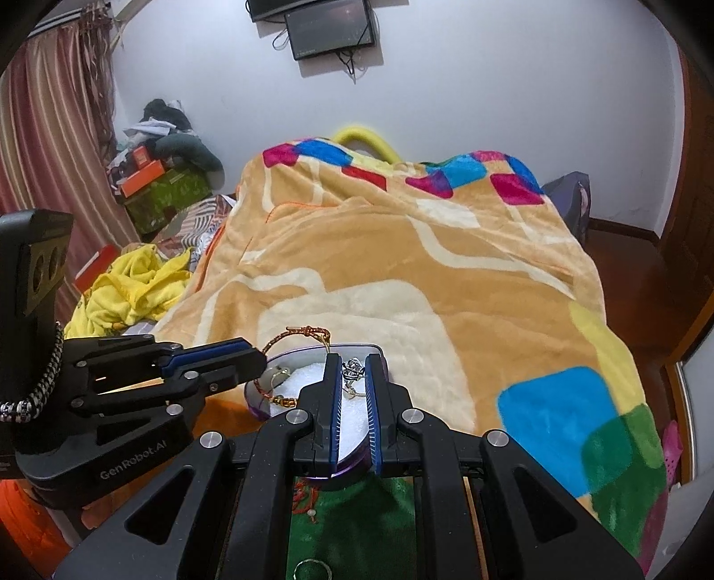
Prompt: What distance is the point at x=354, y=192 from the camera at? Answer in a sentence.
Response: The point at x=354, y=192 sits 50.9 centimetres from the camera.

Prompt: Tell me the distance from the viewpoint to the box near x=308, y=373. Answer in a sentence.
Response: The z-distance from the camera to the box near x=308, y=373 is 20.0 centimetres.

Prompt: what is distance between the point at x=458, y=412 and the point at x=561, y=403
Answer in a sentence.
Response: The direct distance between the point at x=458, y=412 and the point at x=561, y=403 works out to 8.1 centimetres.

